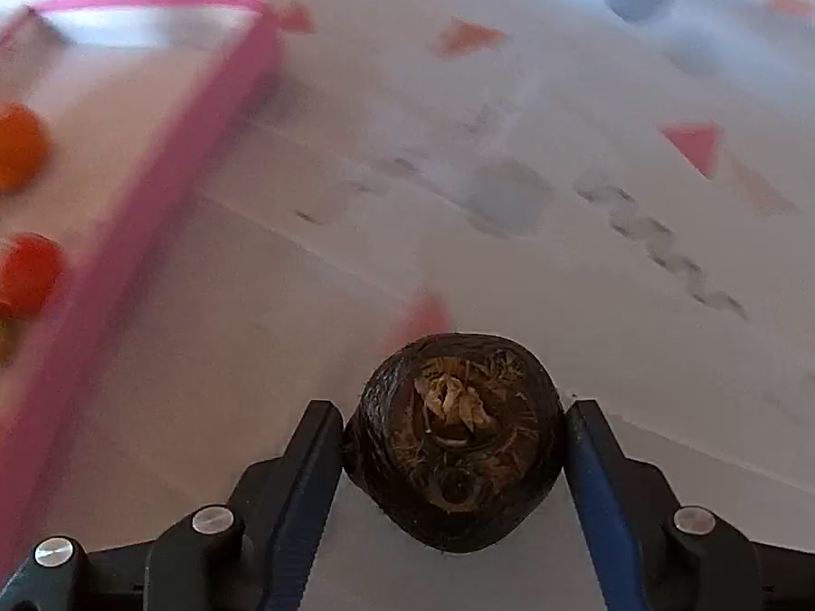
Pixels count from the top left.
Q1. 0.08 m wide hole, the dark round fruit located at (455, 431) pass or not
(Y/N)
A1. Y

Q2. distance the pink-rimmed shallow tray located at (138, 80) and the dark round fruit located at (455, 431)
Tell me briefly.
A2. My estimate is 0.219 m.

